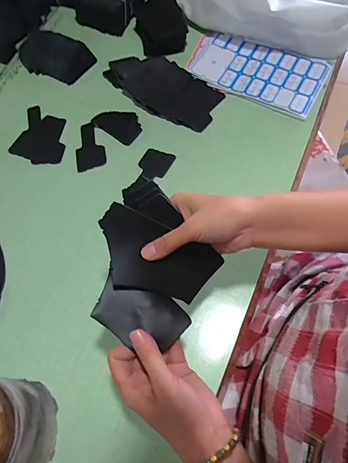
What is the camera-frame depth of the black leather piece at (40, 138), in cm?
58.4
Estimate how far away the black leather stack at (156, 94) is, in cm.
59.2
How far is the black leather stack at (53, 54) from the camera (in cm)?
63.1
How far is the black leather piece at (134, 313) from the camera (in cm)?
36.1
